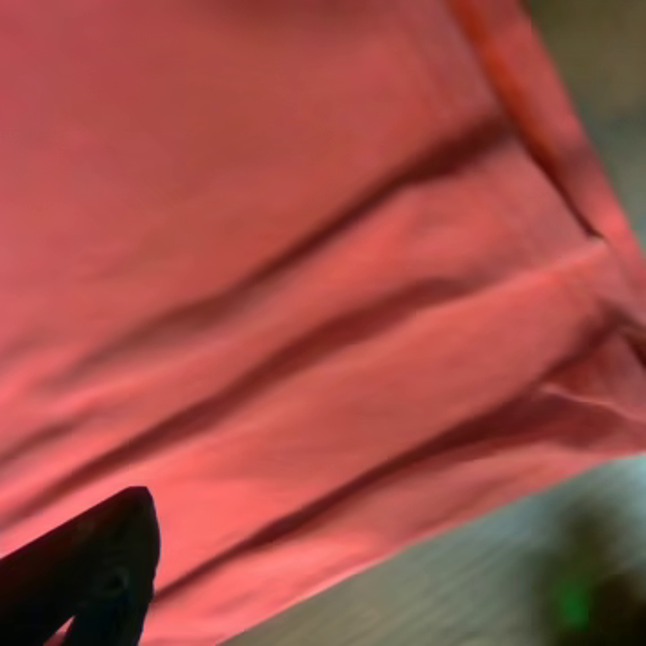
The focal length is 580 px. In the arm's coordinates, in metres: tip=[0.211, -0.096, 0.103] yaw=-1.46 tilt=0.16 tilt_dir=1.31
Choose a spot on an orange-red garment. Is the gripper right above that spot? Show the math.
Orange-red garment: at (246, 279)
Spot straight below the gripper: (462, 298)
Gap right in the picture ~ -0.080 m
Gap up in the picture ~ 0.002 m
Picture right, in the arm's axes = (cos(yaw), sin(yaw)) = (cos(-1.46), sin(-1.46)) = (0.111, -0.994)
Picture up, in the arm's axes = (-sin(yaw), cos(yaw)) = (0.994, 0.111)
Move = gap right * picture right + gap up * picture up = -0.080 * (0.111, -0.994) + 0.002 * (0.994, 0.111) = (-0.007, 0.080) m
Target = tip + move = (0.211, -0.096) + (-0.007, 0.080) = (0.204, -0.016) m
Length of the move = sqrt((-0.007)**2 + 0.080**2) = 0.080 m
Lined up (within 0.02 m)? 0.080 >= 0.02, so no
